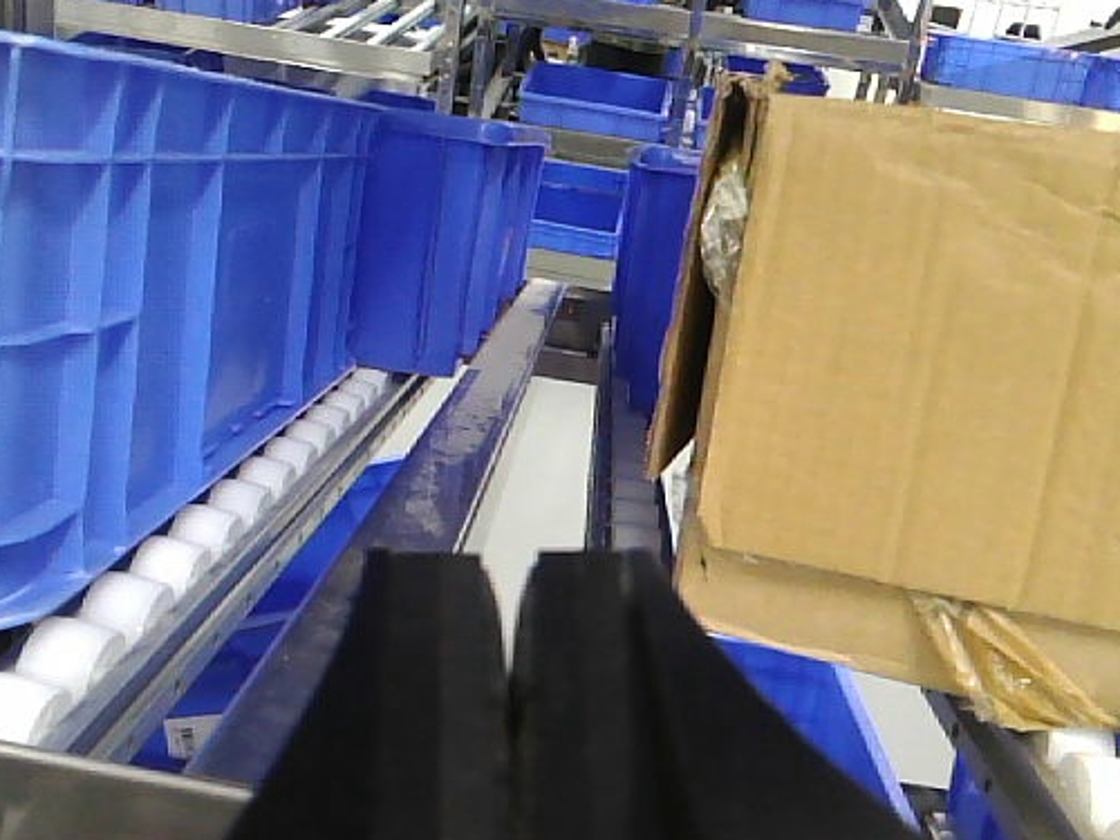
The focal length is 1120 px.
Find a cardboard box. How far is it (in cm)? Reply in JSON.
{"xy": [948, 399], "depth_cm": 36.6}
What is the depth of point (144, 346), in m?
0.38
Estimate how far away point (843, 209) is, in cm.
36.7
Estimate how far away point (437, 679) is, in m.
0.09
